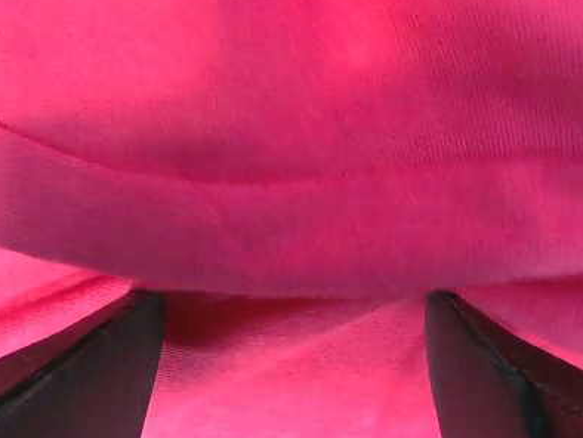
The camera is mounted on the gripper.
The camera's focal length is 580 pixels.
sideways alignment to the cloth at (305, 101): right by 0.004 m
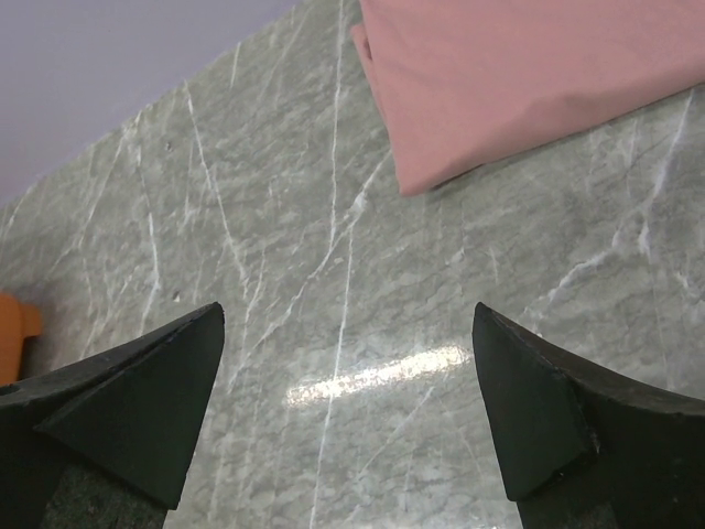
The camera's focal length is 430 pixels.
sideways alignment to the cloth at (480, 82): right by 0.092 m
